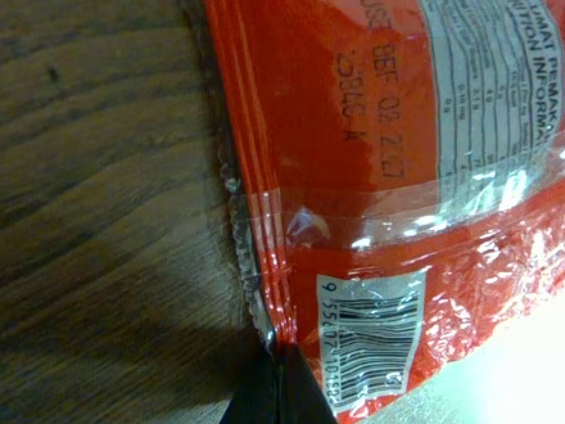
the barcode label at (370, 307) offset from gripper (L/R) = right 0.020 m
